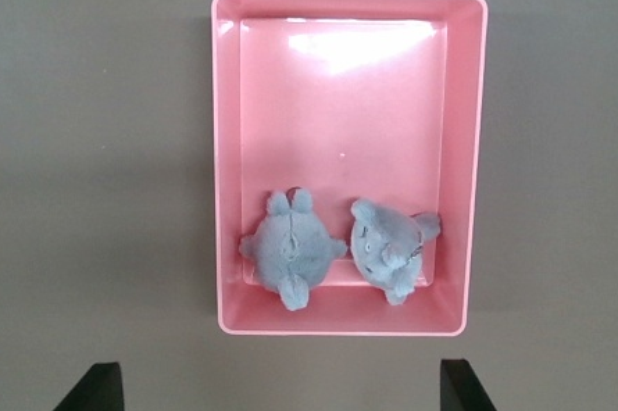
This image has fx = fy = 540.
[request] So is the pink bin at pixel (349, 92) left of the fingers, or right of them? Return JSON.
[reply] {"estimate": "right"}
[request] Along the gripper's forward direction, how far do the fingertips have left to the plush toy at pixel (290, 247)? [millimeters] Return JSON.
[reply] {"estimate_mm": 369}
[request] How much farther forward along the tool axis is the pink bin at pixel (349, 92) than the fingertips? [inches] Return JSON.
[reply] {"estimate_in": 16.8}
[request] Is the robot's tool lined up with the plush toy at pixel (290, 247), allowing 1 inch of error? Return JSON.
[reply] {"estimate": false}
